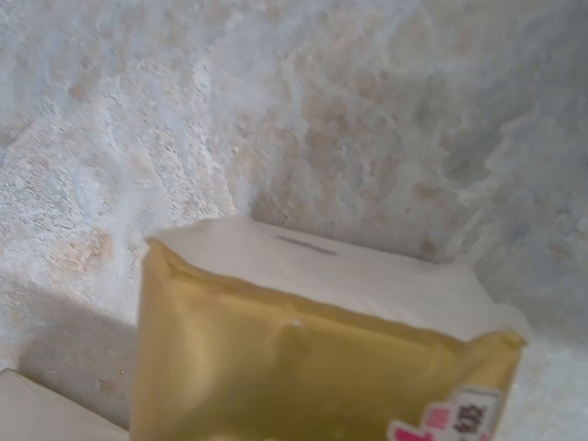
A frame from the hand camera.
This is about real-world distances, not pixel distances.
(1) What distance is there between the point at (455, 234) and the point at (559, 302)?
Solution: Best guess: 0.04m.
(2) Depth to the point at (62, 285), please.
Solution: Looks like 0.17m.
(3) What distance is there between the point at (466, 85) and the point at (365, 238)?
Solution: About 0.06m apart.
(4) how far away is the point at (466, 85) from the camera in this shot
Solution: Estimated at 0.13m.
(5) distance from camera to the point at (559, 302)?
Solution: That's 0.13m.
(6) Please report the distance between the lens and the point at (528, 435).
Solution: About 0.13m.
